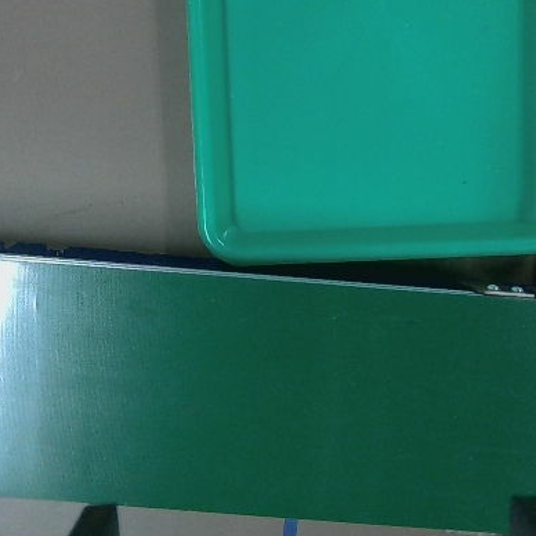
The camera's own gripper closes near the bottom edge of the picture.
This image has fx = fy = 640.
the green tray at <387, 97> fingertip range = 34 centimetres
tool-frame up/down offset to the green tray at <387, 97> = up 15 centimetres
